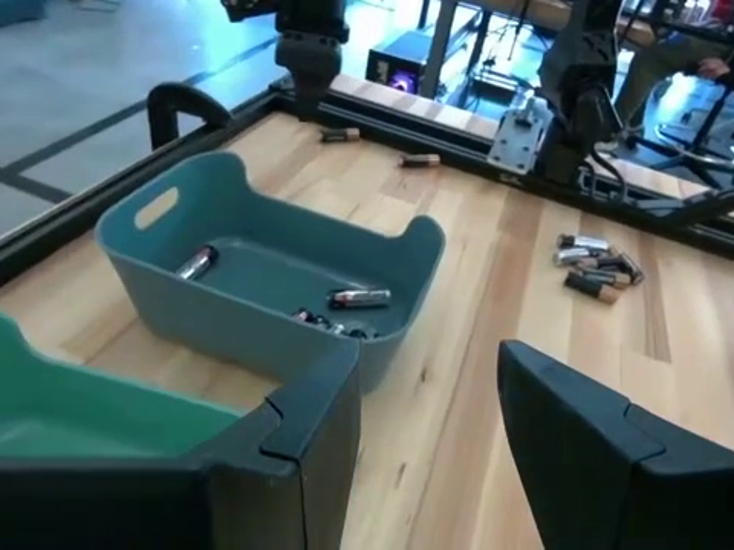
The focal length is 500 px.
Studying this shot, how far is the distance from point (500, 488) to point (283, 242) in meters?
0.249

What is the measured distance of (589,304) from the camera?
44.2cm

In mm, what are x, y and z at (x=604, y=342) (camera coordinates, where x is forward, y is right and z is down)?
(408, 201, 58)

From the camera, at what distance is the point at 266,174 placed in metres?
0.526

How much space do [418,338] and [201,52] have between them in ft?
10.330

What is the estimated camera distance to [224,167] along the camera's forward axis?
0.393 meters

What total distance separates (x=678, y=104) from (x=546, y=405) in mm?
3751

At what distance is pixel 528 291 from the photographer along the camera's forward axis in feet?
1.459

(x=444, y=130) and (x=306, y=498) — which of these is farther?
(x=444, y=130)

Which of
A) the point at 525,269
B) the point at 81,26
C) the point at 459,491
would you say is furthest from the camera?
the point at 81,26

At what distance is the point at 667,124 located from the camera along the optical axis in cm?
289.0

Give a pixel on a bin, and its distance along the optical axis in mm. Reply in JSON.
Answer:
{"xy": [268, 291], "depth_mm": 392}

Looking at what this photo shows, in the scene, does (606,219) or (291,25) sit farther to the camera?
(606,219)

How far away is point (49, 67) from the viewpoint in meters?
2.554

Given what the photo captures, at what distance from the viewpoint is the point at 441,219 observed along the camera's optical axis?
0.512 m

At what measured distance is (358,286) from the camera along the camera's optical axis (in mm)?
409

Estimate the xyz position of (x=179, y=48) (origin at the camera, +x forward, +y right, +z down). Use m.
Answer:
(3.022, -1.123, -1.366)

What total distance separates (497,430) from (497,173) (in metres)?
0.350
